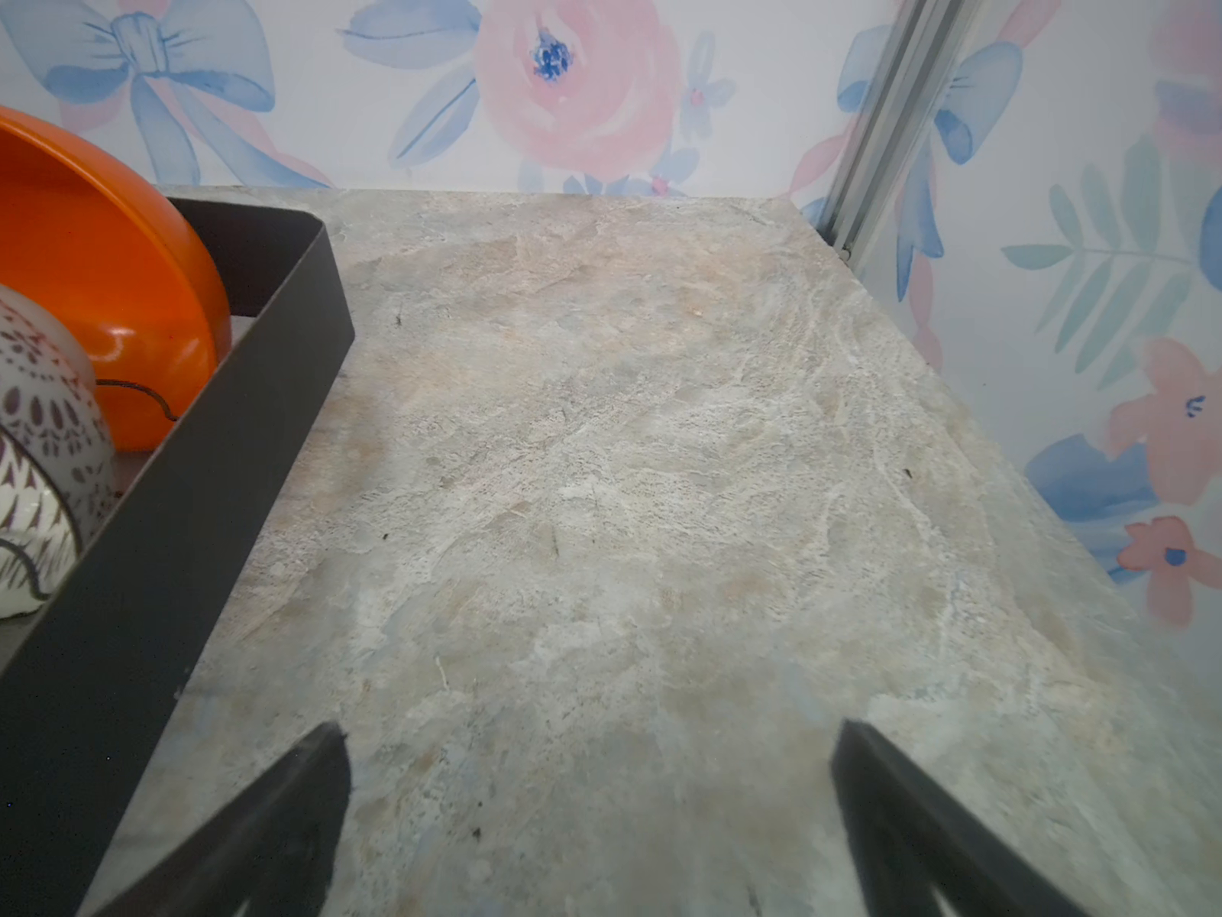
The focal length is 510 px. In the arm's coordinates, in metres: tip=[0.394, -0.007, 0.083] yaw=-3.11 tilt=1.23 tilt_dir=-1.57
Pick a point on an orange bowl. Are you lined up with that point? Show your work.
Orange bowl: at (24, 208)
Going straight down, the gripper lands at: (567, 834)
Error right in the picture ≈ -0.189 m
Error up in the picture ≈ 0.149 m
Picture right, in the arm's axes = (cos(yaw), sin(yaw)) = (cos(-3.11), sin(-3.11)) = (-1.000, -0.032)
Picture up, in the arm's axes = (-sin(yaw), cos(yaw)) = (0.032, -1.000)
Move = error right × picture right + error up × picture up = -0.189 × (-1.000, -0.032) + 0.149 × (0.032, -1.000) = (0.194, -0.143) m
Target = tip + move = (0.394, -0.007) + (0.194, -0.143) = (0.588, -0.150) m
Distance to move = √(0.194² + (-0.143)²) = 0.241 m
Lined up (within 0.02 m)? 0.241 ≥ 0.02, so no
